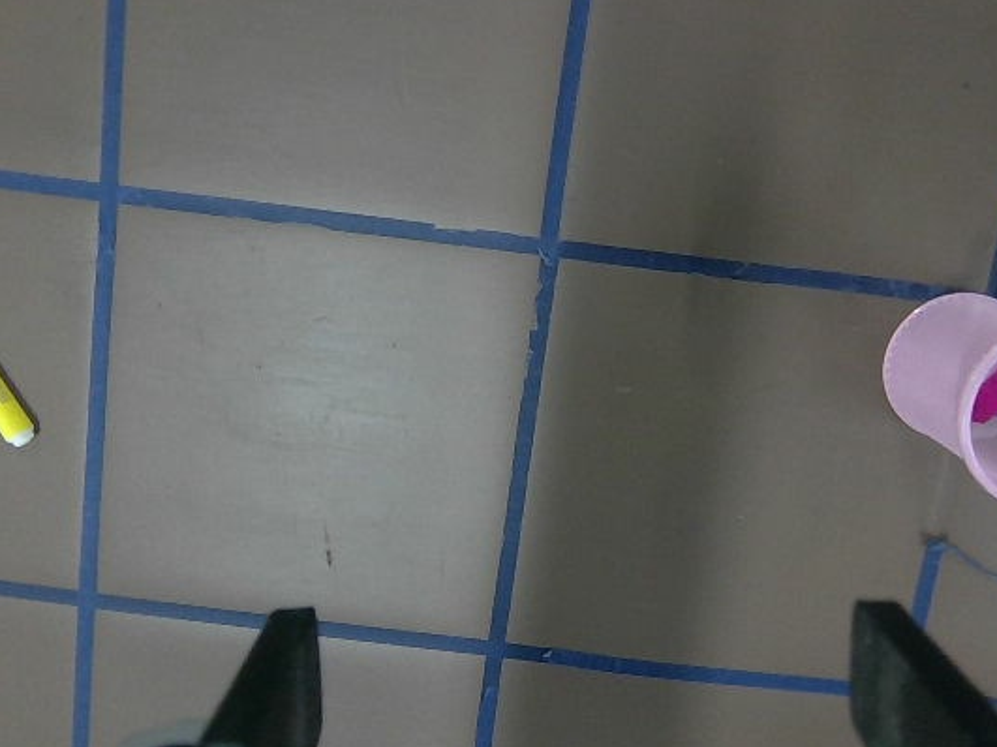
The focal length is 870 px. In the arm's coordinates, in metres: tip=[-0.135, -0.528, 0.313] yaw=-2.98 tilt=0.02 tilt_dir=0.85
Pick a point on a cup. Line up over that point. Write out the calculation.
Cup: pixel (954, 400)
Where the gripper would land: (546, 341)
Gap right in the picture ~ 0.180 m
Gap up in the picture ~ -0.015 m
Picture right, in the arm's axes = (cos(yaw), sin(yaw)) = (cos(-2.98), sin(-2.98)) = (-0.987, -0.161)
Picture up, in the arm's axes = (-sin(yaw), cos(yaw)) = (0.161, -0.987)
Move = gap right * picture right + gap up * picture up = 0.180 * (-0.987, -0.161) + (-0.015) * (0.161, -0.987) = (-0.180, -0.014) m
Goal = tip + move = (-0.135, -0.528) + (-0.180, -0.014) = (-0.315, -0.542) m
Length of the move = sqrt((-0.180)**2 + (-0.014)**2) = 0.181 m
Lined up to begin with (within 0.02 m)? 0.181 >= 0.02, so no
